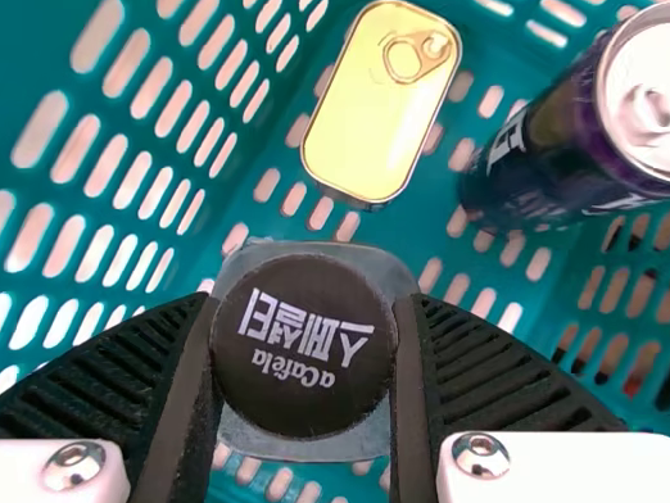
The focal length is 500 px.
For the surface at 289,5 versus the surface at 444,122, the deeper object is the surface at 444,122.
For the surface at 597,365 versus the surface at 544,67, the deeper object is the surface at 544,67.
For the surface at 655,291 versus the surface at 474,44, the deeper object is the surface at 474,44.
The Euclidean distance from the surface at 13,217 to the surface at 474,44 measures 10.1 in.
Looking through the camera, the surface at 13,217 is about 6.2 in away.
